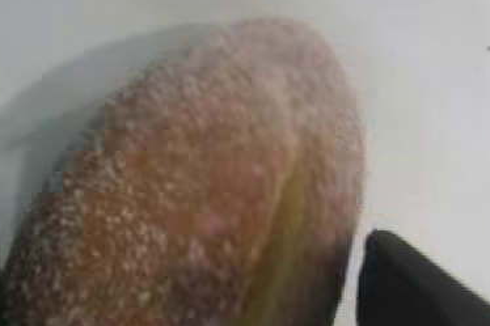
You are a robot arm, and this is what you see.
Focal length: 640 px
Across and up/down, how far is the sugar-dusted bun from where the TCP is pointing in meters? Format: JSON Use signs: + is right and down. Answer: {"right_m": -0.001, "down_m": -0.008}
